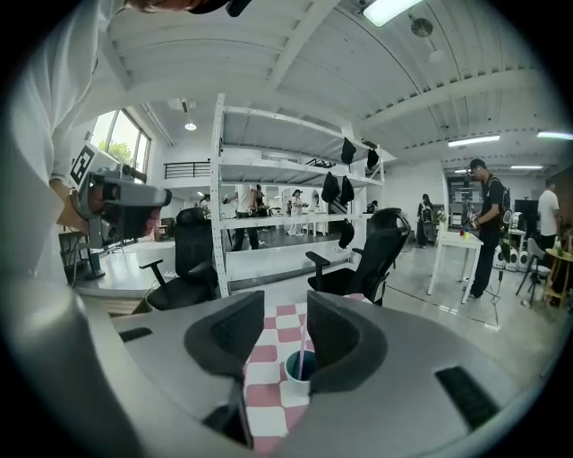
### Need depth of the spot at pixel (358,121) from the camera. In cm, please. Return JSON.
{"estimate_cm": 194}

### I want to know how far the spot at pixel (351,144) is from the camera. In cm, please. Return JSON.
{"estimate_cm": 112}

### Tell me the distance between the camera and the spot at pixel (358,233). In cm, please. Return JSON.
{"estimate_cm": 198}

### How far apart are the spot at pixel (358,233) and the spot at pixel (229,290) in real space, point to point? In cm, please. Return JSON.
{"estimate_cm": 200}

